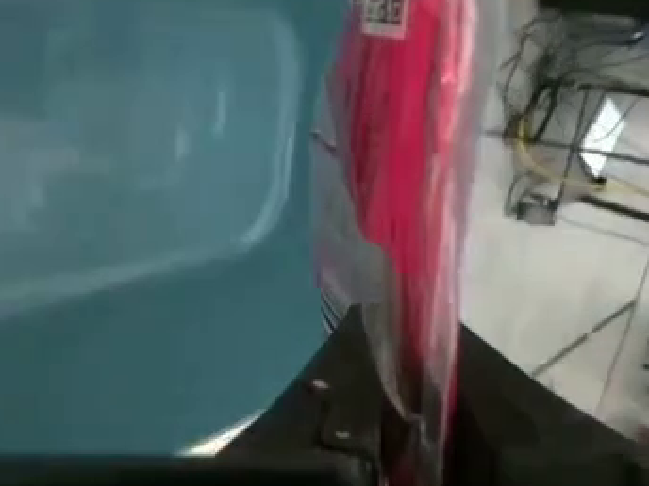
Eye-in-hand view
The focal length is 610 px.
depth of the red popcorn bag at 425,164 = 7.5 cm
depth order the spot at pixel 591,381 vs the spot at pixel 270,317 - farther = the spot at pixel 591,381
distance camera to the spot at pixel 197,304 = 30.8 cm
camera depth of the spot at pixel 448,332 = 7.3 cm
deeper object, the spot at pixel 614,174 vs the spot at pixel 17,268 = the spot at pixel 614,174
